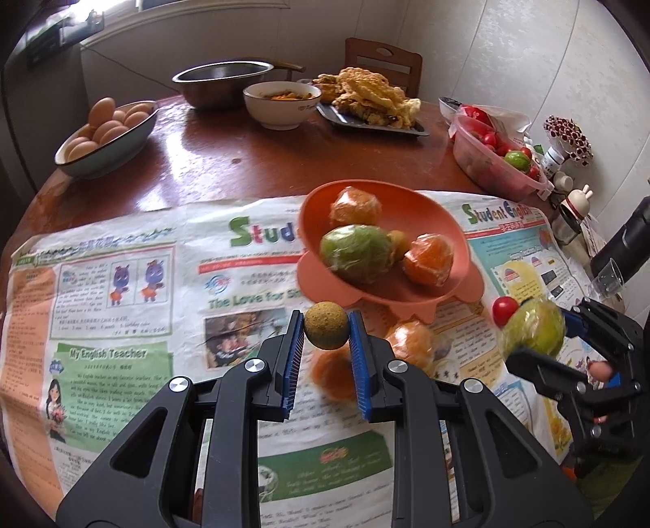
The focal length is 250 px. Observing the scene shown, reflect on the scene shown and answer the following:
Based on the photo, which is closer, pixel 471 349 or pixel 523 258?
pixel 471 349

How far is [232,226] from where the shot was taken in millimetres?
200

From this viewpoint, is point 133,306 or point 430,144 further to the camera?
point 430,144

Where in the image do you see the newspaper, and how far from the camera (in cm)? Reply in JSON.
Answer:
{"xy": [121, 293], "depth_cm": 15.1}

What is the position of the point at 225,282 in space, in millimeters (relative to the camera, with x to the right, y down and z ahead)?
(-72, 16, 173)

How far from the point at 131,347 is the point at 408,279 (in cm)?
22.3

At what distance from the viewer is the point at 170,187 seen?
0.229 metres

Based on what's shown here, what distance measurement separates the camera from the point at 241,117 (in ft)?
1.135

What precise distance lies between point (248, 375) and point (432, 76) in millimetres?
1314

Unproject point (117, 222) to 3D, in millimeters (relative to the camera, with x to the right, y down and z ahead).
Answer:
(-200, -37, 179)

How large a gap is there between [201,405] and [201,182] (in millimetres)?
240

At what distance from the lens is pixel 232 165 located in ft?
0.863

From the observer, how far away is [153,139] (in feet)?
0.949

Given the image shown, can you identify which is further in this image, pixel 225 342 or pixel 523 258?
pixel 523 258

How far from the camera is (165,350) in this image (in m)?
0.138

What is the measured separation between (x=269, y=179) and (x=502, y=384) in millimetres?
307

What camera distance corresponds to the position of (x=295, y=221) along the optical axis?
0.715 feet

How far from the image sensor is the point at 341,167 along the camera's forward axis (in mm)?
292
